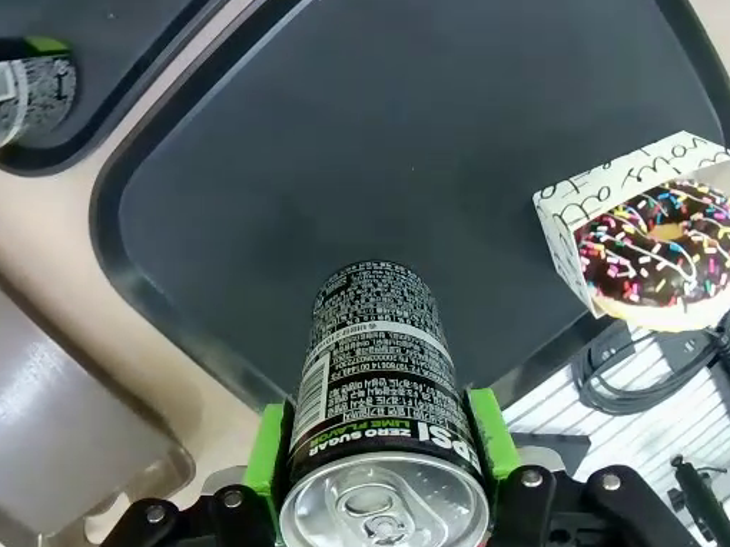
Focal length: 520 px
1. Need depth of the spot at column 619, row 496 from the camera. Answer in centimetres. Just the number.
9.3
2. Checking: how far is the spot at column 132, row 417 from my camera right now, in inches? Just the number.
12.5
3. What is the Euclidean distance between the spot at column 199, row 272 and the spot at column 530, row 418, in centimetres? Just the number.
40.4
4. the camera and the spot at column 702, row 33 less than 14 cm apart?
no
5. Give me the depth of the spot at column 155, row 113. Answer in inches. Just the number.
9.4
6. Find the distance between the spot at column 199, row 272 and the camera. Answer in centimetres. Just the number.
27.8
